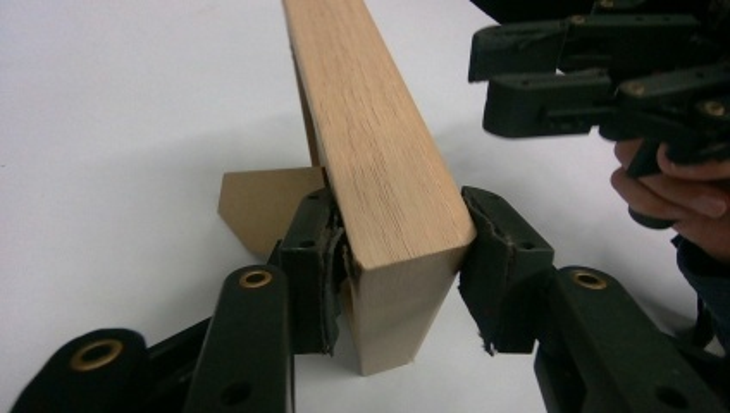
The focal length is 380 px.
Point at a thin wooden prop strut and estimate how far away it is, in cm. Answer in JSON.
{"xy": [408, 228], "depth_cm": 7.3}
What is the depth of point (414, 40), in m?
0.401
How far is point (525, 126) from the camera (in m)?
0.136
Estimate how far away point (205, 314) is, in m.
0.169
